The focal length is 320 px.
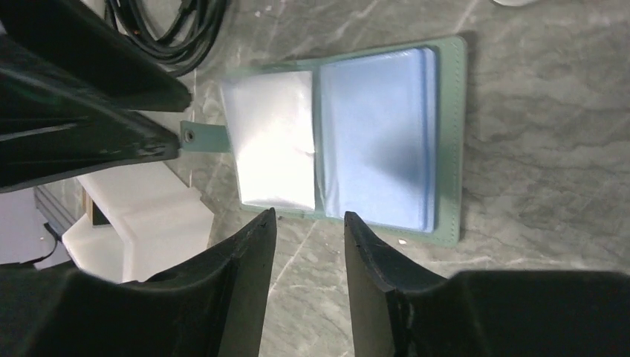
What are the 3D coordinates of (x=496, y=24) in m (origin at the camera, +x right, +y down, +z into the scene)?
(0.078, -0.068, 0.143)

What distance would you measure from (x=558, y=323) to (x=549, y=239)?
144 mm

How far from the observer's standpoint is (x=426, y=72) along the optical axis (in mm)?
154

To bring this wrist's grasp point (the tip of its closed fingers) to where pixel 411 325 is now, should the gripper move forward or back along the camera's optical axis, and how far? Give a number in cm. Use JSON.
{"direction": "back", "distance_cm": 10.0}

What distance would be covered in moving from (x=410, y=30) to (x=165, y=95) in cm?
13.8

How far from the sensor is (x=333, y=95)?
0.190m

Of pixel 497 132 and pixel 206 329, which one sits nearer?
pixel 206 329

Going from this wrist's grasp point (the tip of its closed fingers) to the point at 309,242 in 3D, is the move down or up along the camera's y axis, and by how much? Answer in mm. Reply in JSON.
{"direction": "down", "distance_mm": 29}

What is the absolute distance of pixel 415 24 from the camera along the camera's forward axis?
0.163 m

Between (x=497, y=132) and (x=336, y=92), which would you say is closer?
(x=497, y=132)

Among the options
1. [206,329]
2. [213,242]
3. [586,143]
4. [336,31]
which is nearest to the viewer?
[206,329]

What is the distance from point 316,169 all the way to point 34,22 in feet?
0.526

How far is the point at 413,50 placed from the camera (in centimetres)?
15.5

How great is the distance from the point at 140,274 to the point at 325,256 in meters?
0.147

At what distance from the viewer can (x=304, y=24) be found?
0.662 feet

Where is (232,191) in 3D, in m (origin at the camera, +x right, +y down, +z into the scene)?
(-0.076, 0.012, 0.278)

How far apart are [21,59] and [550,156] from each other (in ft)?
0.692

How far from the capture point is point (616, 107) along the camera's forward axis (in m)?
0.125

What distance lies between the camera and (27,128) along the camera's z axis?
125 mm

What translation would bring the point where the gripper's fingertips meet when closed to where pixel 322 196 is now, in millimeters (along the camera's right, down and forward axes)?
(7, -5, 71)

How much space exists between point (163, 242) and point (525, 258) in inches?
9.65

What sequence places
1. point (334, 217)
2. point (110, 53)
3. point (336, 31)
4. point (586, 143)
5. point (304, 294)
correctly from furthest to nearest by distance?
point (304, 294), point (334, 217), point (336, 31), point (110, 53), point (586, 143)

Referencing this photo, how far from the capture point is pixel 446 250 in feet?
0.578

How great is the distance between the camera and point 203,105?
27.8 centimetres

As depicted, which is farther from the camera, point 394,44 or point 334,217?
point 334,217

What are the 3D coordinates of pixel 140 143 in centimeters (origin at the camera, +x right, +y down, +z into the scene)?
(-8.2, -1.5, 14.5)

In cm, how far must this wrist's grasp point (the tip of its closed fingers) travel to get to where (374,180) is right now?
5.3
